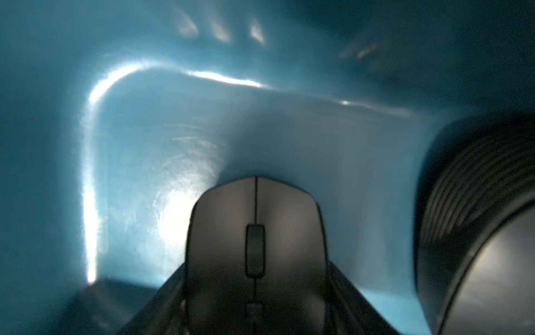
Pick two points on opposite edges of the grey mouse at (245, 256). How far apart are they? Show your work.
Actual size: about 5.6 cm
Edge pixels: (185, 256), (327, 256)
Size in pixels = 327 - 185 = 142 px
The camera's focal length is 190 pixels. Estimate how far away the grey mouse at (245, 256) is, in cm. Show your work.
Distance from the camera = focal length * actual size / size in pixels = 190 * 5.6 / 142 = 7.5 cm
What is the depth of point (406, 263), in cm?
9.1
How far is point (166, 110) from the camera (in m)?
0.078
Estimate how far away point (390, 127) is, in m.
0.075
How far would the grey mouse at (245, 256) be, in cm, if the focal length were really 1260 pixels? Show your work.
Distance from the camera = focal length * actual size / size in pixels = 1260 * 5.6 / 142 = 49.7 cm
